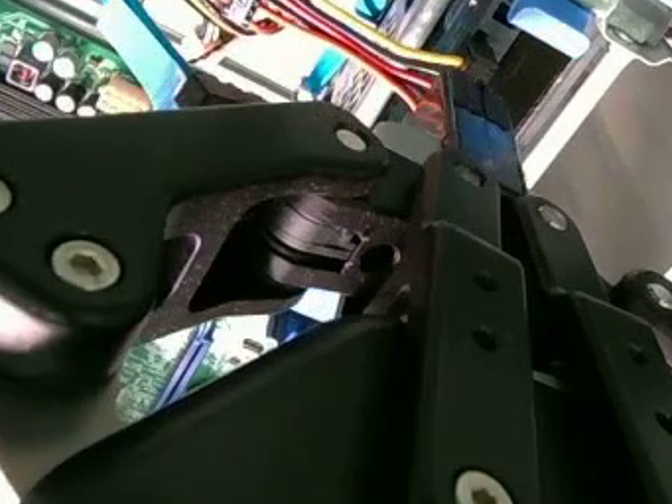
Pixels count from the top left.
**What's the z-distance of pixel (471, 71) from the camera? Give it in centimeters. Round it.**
16 centimetres or so.

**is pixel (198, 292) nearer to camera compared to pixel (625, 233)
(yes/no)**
Yes.

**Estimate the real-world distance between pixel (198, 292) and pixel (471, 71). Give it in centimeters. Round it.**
Best guess: 8 centimetres.

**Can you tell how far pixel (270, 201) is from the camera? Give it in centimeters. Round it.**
Around 11 centimetres.

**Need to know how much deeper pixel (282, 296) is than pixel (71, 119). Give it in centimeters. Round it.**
2 centimetres farther.

